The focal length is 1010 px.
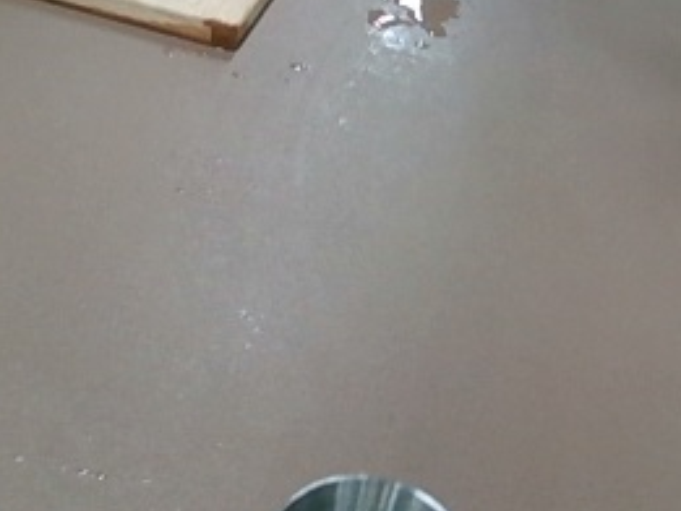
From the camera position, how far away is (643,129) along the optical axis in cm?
65.3

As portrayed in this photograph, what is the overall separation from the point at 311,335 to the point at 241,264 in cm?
5.2

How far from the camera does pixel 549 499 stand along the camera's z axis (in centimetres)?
40.1

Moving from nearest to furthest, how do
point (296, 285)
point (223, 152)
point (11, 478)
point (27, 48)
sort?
point (11, 478) → point (296, 285) → point (223, 152) → point (27, 48)

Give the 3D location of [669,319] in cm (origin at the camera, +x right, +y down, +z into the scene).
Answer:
(16.6, 3.2, 50.2)

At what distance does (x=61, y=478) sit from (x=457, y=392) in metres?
0.164

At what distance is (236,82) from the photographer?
598 millimetres

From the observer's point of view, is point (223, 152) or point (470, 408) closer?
point (470, 408)

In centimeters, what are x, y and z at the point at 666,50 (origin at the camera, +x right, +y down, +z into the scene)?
(25.4, -15.9, 76.1)

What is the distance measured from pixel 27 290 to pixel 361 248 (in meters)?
0.156

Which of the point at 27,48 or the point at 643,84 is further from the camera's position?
the point at 643,84

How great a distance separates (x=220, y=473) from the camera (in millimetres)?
384

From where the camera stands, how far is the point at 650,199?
1.929 ft

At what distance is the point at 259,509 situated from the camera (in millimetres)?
375

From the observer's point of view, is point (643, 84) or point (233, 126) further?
point (643, 84)

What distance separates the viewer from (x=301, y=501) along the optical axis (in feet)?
0.789

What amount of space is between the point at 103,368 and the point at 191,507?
0.242 feet

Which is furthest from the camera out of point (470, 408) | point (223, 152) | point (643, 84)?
point (643, 84)

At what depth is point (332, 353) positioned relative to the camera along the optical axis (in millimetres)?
442

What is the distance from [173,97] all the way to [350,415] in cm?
24.0

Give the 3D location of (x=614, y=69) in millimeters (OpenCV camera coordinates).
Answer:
(200, -136, 717)

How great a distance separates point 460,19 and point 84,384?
0.435 m

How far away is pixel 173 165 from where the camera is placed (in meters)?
0.525
